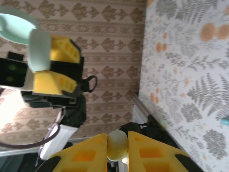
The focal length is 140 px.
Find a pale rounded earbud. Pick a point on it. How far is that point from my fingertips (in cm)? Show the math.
Where the fingertips would meet: pixel (117, 139), depth: about 9.3 cm
Pale rounded earbud: pixel (117, 145), depth: about 8.3 cm
Ahead = object depth - fingertip depth = 8.3 - 9.3 = -1.0 cm
Right of the fingertips: about 0.0 cm
Down from the fingertips: about 0.0 cm
Total distance = sqrt(ahead^2 + right^2 + down^2) = sqrt((-1.0)^2 + 0.0^2 + 0.0^2) = 1.0 cm
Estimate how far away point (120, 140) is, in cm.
8.5
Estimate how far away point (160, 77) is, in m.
0.519
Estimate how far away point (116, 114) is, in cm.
84.4
